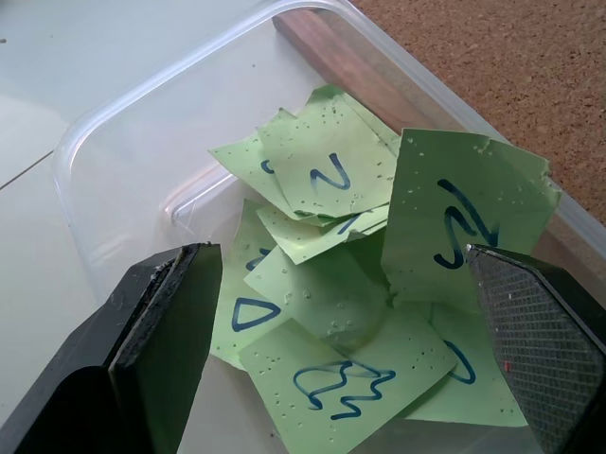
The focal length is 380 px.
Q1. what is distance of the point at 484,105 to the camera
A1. About 0.183 meters.

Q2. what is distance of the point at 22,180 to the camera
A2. About 0.215 meters.

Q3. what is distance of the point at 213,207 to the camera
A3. About 0.180 meters.

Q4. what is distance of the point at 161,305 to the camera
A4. About 0.065 meters.

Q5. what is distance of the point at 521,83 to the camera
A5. About 0.183 meters.

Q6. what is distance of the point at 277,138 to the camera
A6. About 0.164 meters.

